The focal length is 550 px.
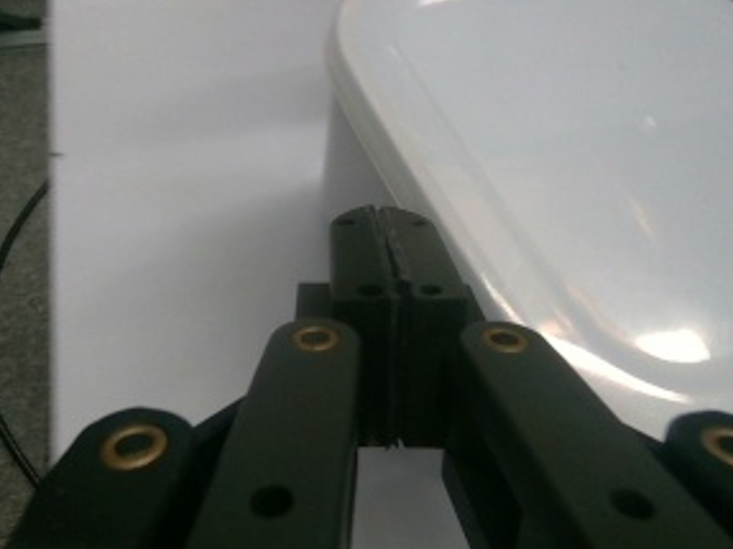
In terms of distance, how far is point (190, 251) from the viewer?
14.7cm

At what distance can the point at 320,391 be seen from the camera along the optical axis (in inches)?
2.63

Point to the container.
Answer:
(616, 154)

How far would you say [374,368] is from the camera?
8.7 centimetres

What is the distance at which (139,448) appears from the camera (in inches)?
2.38

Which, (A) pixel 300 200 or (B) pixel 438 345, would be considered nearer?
(B) pixel 438 345

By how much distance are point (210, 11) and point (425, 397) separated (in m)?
0.18

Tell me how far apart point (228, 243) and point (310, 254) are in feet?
0.07

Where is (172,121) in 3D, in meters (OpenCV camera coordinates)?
(-0.061, -0.048, 0.170)

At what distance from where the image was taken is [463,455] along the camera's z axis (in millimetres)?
80

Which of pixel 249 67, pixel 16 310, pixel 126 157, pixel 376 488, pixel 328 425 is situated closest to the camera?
pixel 328 425

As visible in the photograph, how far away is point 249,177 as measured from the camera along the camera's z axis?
16.4 cm

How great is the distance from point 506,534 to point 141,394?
9.0 cm

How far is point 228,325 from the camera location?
137mm

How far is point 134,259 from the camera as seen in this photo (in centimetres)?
14.3

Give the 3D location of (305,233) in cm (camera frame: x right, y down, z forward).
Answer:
(-1.8, -1.2, 15.8)

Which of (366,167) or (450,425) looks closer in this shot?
(450,425)
